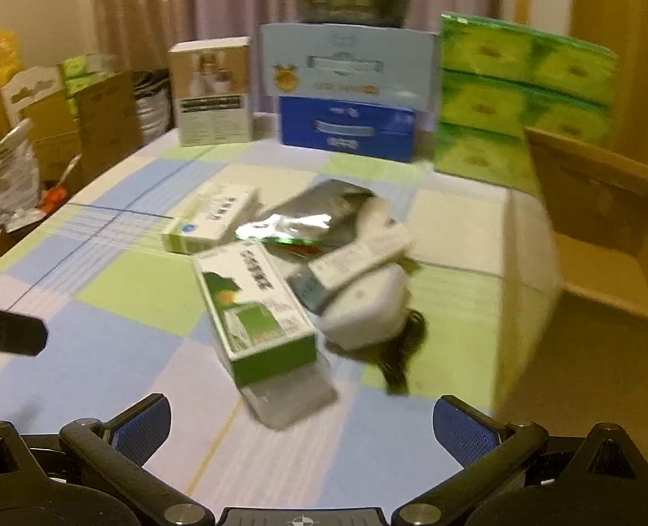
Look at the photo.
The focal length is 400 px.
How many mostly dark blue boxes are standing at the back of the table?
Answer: There is one dark blue box.
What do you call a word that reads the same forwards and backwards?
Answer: It is called a palindrome.
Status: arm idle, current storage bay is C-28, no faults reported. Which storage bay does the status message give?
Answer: The storage bay is C-28.
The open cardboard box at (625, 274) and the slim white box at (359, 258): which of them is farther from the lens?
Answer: the open cardboard box
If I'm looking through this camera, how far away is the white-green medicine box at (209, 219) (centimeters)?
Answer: Depth: 43.0 centimetres.
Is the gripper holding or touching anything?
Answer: No, its jaws are open and empty.
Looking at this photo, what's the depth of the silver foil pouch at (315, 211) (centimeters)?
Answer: Around 36.4 centimetres.
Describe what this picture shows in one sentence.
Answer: A two-jawed gripper faces a table with a checked pastel cloth, where small boxes and packages are piled in the middle and larger boxes stand at the back.
